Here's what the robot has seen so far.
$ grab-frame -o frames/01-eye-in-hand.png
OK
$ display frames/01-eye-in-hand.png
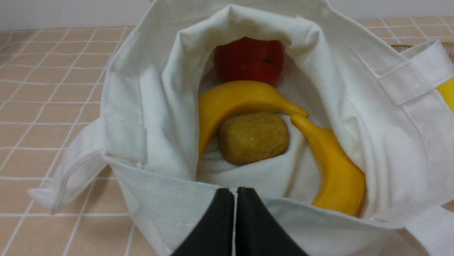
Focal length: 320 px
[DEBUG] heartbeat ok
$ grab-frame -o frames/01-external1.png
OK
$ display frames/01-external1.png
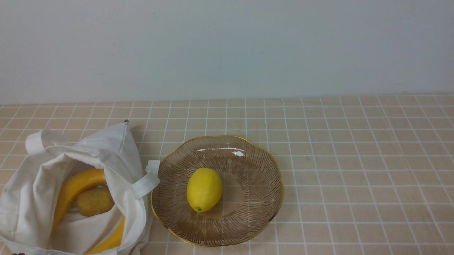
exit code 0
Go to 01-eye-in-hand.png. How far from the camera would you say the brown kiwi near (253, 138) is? Around 29.1 centimeters.
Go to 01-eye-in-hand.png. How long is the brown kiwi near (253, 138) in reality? Around 6.8 centimeters.
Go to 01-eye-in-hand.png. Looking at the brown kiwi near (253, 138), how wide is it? Around 4.6 centimeters.
